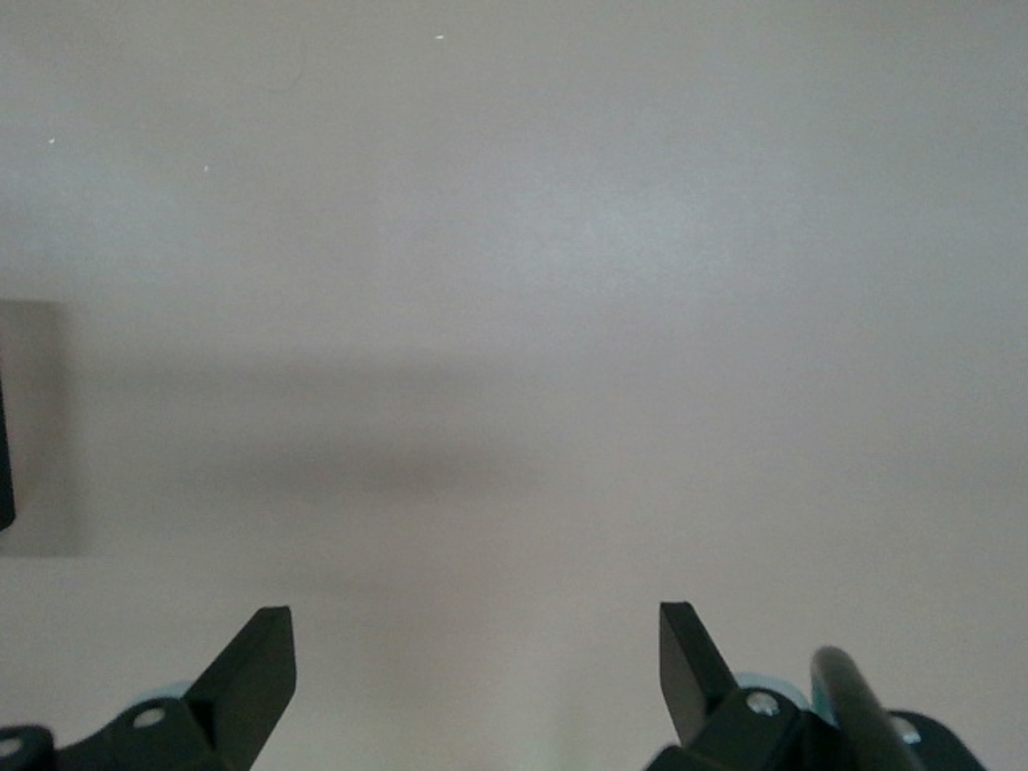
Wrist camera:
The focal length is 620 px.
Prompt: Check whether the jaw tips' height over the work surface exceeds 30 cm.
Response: yes

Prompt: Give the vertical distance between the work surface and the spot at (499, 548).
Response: Relative to the work surface, the height of the spot at (499, 548) is 0.0 cm.

